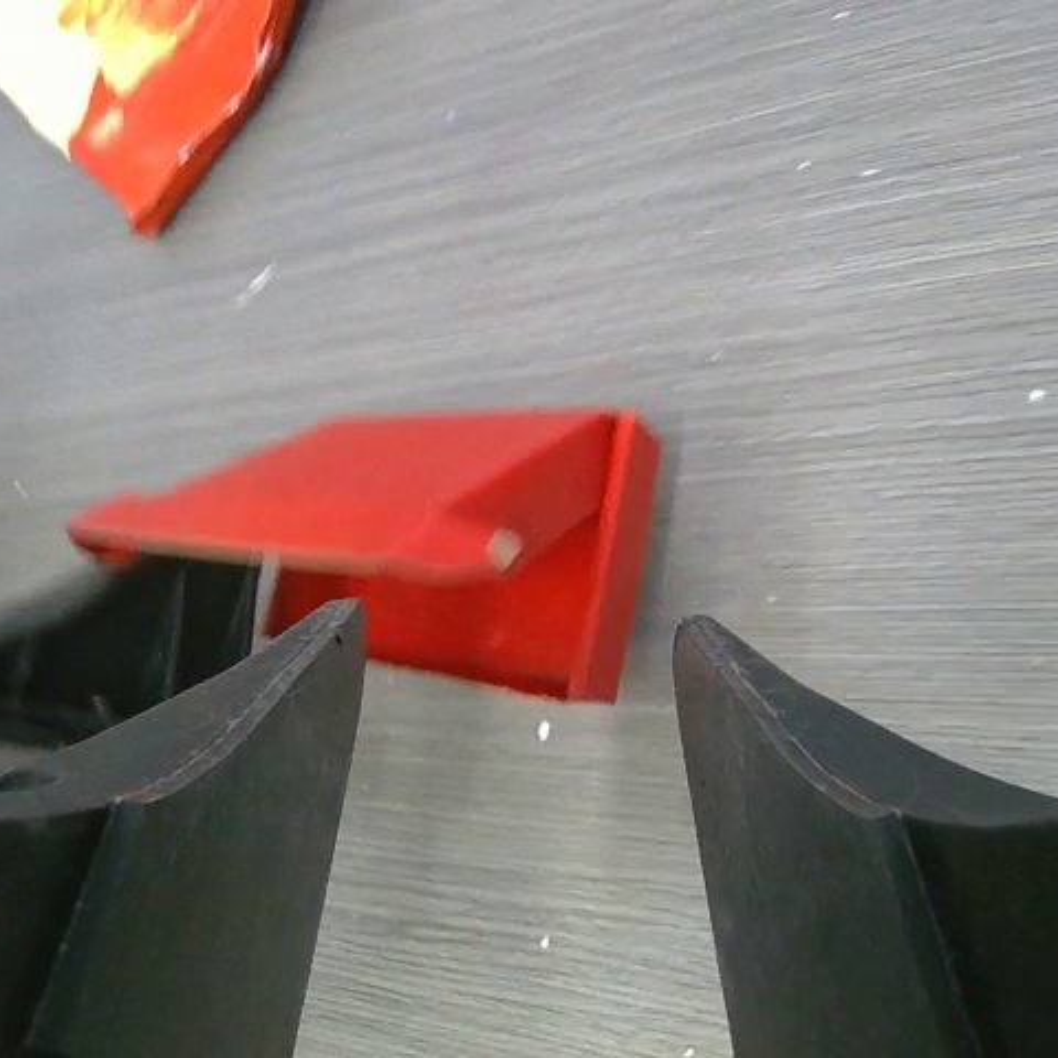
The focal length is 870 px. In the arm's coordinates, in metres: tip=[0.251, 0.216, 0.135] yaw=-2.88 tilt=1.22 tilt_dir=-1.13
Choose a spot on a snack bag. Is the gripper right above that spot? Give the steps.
Snack bag: at (139, 87)
Going straight down, the gripper lands at: (708, 701)
Error right in the picture ≈ -0.257 m
Error up in the picture ≈ 0.307 m
Picture right, in the arm's axes = (cos(yaw), sin(yaw)) = (cos(-2.88), sin(-2.88)) = (-0.966, -0.259)
Picture up, in the arm's axes = (-sin(yaw), cos(yaw)) = (0.259, -0.966)
Move = error right × picture right + error up × picture up = -0.257 × (-0.966, -0.259) + 0.307 × (0.259, -0.966) = (0.328, -0.230) m
Goal = tip + move = (0.251, 0.216) + (0.328, -0.230) = (0.579, -0.014) m
Length of the move = √(0.328² + (-0.230)²) = 0.401 m
Lined up (within 0.02 m)? 0.401 ≥ 0.02, so no
